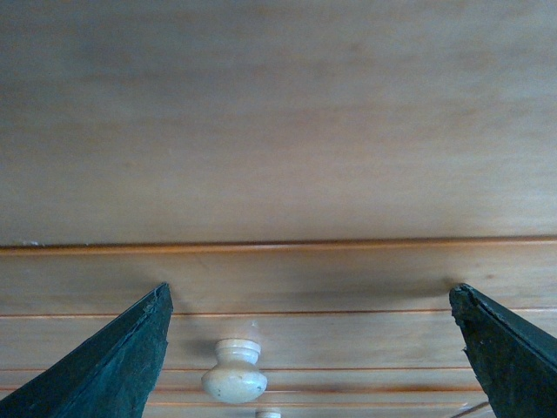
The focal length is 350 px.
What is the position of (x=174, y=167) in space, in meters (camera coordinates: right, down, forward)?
(-0.020, -0.009, 0.067)

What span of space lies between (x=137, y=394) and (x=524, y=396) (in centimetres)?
8.7

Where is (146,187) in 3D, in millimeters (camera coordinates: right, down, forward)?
(-27, -5, 71)

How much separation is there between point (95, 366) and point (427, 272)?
0.263ft

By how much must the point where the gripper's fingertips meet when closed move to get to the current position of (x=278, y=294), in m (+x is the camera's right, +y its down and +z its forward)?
(-0.008, 0.001, 0.001)

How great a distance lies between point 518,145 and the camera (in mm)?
62

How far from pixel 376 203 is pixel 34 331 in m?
0.132

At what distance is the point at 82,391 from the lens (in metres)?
0.062

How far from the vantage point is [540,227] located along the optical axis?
0.078 meters

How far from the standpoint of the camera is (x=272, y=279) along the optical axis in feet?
0.308

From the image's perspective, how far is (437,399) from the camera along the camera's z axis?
20.3cm

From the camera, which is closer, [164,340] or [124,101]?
[124,101]

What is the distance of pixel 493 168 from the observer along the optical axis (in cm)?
6.5

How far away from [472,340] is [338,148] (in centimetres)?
6.5

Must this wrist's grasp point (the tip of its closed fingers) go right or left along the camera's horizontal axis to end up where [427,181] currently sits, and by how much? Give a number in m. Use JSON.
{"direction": "right", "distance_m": 0.021}

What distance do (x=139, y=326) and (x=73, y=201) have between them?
0.031 m

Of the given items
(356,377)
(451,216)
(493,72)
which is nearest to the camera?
(493,72)

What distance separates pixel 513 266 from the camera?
90 millimetres

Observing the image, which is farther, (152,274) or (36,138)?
(152,274)

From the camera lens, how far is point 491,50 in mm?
52

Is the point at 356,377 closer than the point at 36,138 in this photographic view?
No

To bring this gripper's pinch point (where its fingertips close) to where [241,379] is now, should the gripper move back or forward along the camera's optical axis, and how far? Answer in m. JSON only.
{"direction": "forward", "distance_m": 0.024}

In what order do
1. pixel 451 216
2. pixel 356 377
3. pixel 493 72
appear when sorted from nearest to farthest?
pixel 493 72, pixel 451 216, pixel 356 377

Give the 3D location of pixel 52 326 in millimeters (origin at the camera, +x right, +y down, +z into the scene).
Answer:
(-81, 41, 123)

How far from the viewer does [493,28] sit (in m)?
0.050

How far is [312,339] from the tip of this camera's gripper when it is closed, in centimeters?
3.9
